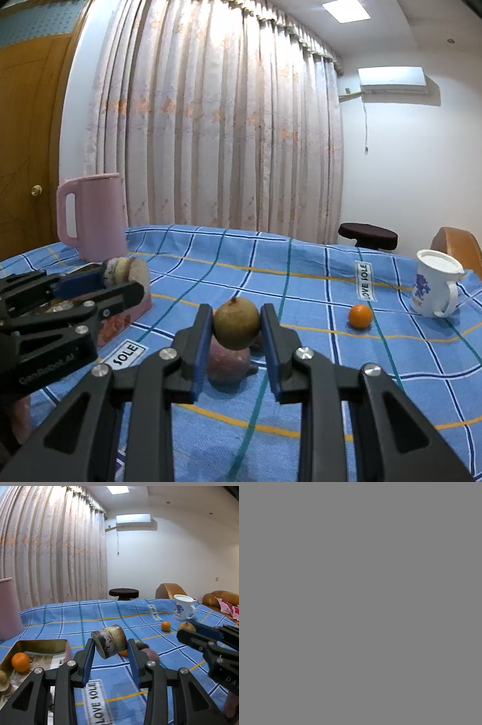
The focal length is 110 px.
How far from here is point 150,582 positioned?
2.582 metres

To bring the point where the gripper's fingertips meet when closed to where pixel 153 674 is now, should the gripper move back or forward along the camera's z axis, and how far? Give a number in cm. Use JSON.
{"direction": "back", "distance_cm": 6.2}

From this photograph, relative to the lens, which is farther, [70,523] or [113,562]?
[113,562]

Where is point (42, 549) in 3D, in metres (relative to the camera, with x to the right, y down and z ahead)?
(-0.843, -0.656, 0.932)

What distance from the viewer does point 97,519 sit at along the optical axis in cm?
194.0

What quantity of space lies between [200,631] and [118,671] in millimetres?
166

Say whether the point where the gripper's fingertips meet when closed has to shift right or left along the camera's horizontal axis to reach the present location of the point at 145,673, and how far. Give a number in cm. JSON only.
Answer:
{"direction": "right", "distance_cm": 3.2}

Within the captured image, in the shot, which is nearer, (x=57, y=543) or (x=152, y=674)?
(x=152, y=674)

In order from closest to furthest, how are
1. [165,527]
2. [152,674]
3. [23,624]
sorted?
[152,674], [23,624], [165,527]

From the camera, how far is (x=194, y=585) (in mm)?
2285

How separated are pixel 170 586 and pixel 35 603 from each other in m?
1.730

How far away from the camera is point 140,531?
224.5 cm

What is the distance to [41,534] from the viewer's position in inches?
34.03

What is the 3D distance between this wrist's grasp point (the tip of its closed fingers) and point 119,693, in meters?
0.105

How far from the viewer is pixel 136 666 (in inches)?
3.00

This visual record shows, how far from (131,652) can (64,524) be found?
1.677 m

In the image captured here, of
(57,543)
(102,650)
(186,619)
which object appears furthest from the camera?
(57,543)

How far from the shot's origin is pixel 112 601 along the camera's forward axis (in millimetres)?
487

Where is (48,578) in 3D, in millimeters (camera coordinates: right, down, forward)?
(-806, -322, 1082)

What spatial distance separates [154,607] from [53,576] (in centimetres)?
121.5

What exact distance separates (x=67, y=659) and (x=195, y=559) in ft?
9.848

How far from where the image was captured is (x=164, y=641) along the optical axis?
0.300 meters

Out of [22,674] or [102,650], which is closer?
[102,650]

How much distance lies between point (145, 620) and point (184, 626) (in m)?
0.312

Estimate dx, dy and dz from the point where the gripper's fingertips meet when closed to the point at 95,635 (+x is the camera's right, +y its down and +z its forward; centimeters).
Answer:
(-1.2, -1.3, -2.0)

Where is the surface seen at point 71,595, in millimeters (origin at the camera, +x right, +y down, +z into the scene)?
(-677, -155, 1503)

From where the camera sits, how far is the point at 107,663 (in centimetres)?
21.9
